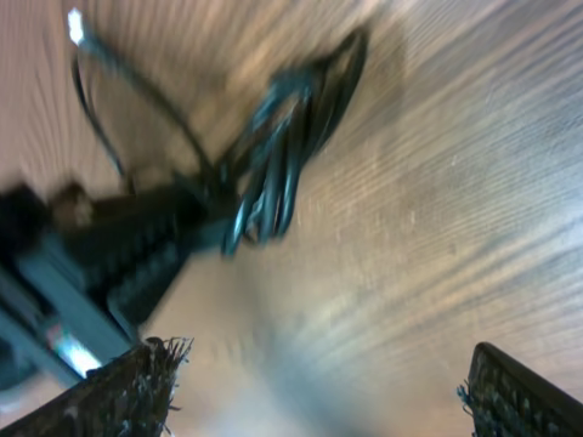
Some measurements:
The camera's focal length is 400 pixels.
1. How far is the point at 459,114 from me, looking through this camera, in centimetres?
17.2 centimetres
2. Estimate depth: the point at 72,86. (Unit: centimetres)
31.5 centimetres
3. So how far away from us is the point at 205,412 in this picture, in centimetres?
61.8 centimetres
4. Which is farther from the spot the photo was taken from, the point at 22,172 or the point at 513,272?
the point at 22,172
